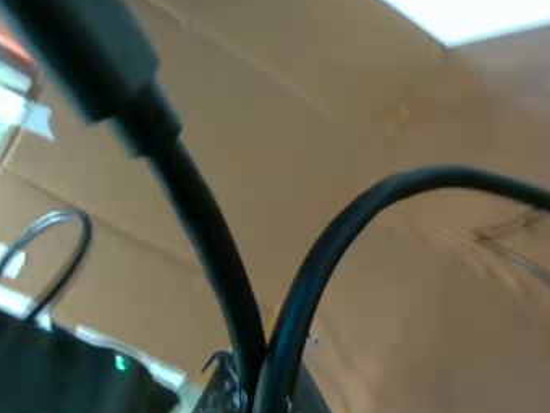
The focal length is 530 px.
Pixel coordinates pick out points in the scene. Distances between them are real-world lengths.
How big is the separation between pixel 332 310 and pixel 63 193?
0.513 m

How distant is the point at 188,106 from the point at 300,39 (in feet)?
0.770

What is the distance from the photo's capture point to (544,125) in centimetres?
62.8

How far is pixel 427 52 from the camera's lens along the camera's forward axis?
1005 millimetres

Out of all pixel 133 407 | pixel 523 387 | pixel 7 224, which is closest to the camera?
pixel 133 407

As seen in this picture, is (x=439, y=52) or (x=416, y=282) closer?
(x=416, y=282)

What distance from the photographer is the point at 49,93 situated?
88.6 cm

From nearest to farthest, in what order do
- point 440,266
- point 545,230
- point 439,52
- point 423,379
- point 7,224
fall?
point 545,230 → point 423,379 → point 440,266 → point 7,224 → point 439,52

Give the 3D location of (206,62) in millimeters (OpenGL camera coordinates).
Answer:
(-122, 255, -925)

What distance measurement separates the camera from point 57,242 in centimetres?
93.7

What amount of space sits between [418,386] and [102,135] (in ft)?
2.145

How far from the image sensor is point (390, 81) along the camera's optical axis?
3.289ft

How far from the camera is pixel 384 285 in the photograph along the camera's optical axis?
2.499 ft

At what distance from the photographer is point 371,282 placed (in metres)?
0.795

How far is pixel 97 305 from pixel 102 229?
0.150 metres

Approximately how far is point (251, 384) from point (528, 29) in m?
0.826

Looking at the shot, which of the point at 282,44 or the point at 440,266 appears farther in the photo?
the point at 282,44

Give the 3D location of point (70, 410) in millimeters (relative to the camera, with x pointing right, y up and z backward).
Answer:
(-96, -96, -241)

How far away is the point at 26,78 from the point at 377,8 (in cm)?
63.6

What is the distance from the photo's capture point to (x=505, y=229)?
59.6 cm

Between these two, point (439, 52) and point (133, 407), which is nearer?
point (133, 407)

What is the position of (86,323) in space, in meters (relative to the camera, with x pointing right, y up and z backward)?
(-0.360, -0.222, -0.983)

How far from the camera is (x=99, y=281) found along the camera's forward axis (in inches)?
38.22
